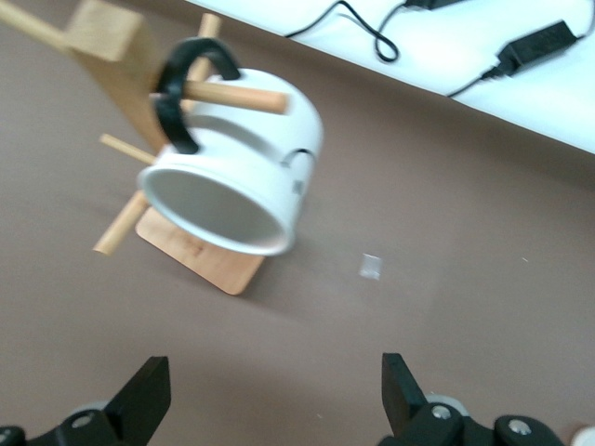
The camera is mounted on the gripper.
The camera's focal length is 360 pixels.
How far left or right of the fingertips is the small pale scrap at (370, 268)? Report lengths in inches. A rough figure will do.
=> right by 4
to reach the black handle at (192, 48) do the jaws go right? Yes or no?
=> No
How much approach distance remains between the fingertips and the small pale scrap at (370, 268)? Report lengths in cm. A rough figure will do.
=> 31
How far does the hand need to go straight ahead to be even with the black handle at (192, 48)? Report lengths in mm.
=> 25
